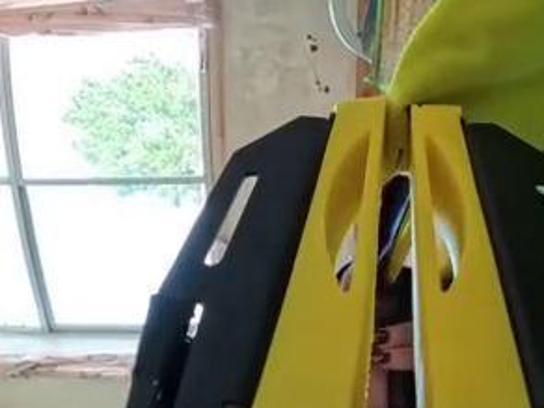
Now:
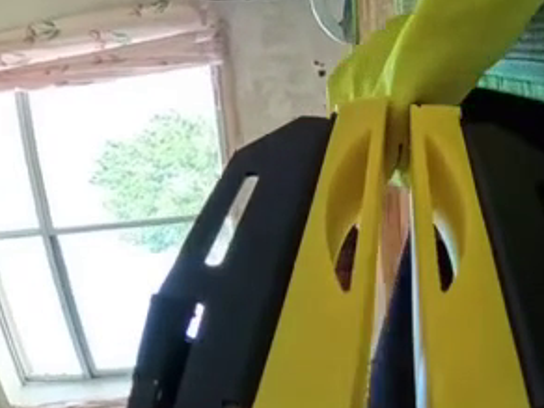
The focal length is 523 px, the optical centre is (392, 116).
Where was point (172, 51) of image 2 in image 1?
[160, 9]
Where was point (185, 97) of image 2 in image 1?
[167, 47]
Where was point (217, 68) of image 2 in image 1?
[206, 31]
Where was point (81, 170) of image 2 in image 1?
[54, 108]
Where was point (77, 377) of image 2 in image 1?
[36, 330]
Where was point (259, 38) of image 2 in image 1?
[253, 5]
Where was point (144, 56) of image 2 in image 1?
[131, 12]
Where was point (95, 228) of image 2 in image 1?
[67, 181]
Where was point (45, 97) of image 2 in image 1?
[25, 43]
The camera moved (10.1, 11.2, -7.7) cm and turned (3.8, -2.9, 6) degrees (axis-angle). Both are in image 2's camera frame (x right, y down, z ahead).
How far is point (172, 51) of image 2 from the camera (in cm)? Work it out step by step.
Same point in image 1: (160, 9)
Lens distortion: too large to triangulate
Estimated depth ≈ 340.2 cm
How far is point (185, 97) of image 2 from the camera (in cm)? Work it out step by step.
Same point in image 1: (167, 47)
Lens distortion: too large to triangulate
Estimated depth ≈ 365.2 cm
